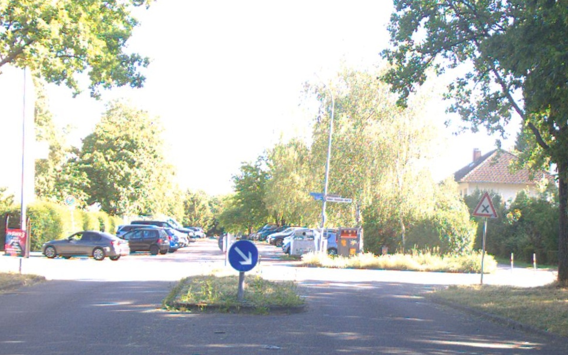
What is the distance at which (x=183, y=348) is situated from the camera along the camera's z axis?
1235 centimetres

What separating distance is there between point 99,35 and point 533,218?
114 feet

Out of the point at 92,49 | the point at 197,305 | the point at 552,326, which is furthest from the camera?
the point at 92,49

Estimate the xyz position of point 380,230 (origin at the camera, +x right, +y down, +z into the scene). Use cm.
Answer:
(561, 294, 5504)

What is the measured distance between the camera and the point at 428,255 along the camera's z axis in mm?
46794

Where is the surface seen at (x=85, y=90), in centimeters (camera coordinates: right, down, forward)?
(-576, -240, 2825)

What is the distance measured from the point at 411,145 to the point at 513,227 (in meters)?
14.0

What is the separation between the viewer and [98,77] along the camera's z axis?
26871mm

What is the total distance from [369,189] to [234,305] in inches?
1429

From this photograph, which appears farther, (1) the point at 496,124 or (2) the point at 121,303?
(1) the point at 496,124

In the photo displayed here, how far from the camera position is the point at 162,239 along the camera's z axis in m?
55.3

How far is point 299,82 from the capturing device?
75871mm

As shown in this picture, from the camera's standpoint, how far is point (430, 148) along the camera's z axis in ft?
172

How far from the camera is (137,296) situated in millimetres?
21806

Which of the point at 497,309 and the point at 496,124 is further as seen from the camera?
the point at 496,124

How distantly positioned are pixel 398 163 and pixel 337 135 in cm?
527

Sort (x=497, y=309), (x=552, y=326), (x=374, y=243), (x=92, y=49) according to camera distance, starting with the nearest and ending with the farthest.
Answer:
(x=552, y=326)
(x=497, y=309)
(x=92, y=49)
(x=374, y=243)

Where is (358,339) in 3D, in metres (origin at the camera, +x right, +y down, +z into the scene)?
(1.08, 2.23, 13.56)

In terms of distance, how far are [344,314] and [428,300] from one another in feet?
19.6

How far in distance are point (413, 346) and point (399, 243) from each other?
40753mm

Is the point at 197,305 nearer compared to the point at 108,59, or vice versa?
the point at 197,305

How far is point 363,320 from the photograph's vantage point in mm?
16949

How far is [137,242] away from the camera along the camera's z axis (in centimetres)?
4905
